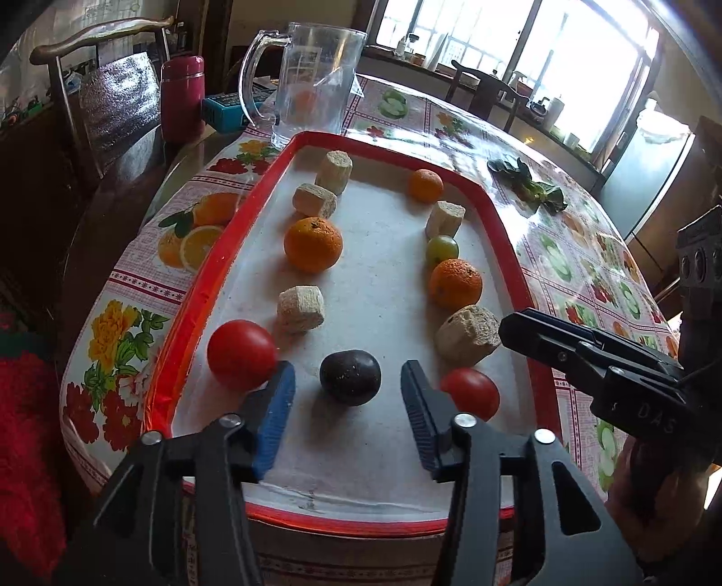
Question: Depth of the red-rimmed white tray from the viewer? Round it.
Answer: 0.11 m

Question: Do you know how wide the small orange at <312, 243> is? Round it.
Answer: 0.03 m

